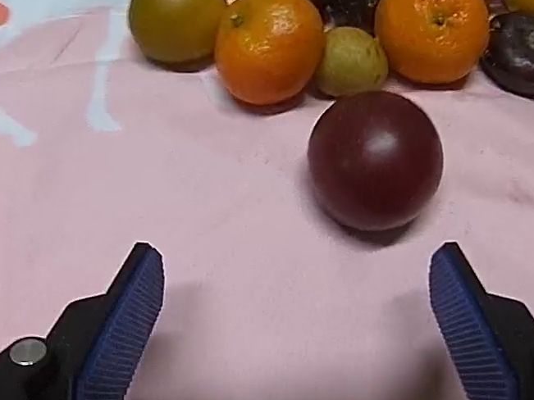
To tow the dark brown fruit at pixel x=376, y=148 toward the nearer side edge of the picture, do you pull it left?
no

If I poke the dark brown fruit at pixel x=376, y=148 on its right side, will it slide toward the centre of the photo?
yes

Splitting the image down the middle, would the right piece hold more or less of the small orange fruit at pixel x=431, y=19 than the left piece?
more

